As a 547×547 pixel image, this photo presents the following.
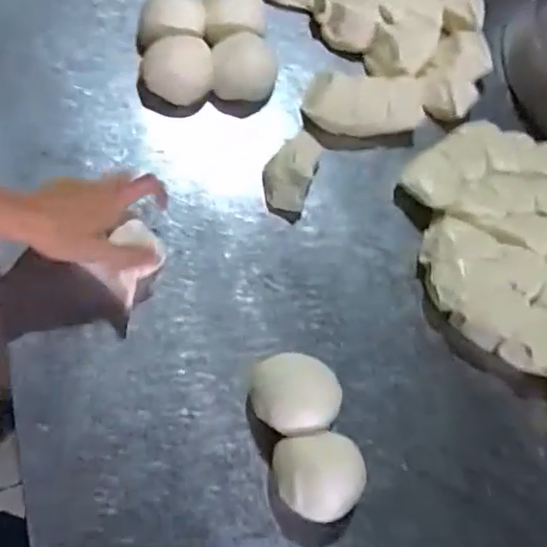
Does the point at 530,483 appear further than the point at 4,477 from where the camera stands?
No

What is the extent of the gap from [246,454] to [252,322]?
4.91 inches

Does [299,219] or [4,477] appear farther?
[4,477]

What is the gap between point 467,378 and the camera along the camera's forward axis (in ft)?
2.062

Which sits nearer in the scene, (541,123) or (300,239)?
(300,239)

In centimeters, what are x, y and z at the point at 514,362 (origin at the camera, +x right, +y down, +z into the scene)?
(23.5, 8.5, 60.1)

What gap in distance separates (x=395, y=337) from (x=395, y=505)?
157 millimetres

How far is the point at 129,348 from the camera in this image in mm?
558

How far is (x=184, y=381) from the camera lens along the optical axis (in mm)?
561

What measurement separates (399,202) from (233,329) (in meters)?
0.233

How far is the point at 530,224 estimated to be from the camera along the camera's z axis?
2.084ft

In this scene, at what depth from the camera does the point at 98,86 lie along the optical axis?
0.616 metres

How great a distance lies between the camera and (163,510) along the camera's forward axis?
20.85 inches

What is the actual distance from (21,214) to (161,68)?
24.1 cm

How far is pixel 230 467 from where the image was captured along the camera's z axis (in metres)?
0.544

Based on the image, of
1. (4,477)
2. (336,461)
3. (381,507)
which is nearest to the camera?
(336,461)

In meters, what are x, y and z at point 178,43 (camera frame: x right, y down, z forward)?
(-0.106, -0.258, 0.608)

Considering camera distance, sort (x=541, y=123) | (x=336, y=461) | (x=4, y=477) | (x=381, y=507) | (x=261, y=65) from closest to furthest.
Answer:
(x=336, y=461) < (x=381, y=507) < (x=261, y=65) < (x=541, y=123) < (x=4, y=477)

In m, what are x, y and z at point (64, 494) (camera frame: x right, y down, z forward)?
(-0.187, 0.196, 0.512)

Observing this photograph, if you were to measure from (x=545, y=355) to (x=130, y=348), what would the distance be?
0.404 metres

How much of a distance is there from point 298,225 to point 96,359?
0.825 ft

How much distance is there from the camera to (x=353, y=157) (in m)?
0.649

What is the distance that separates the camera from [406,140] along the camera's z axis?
26.85 inches
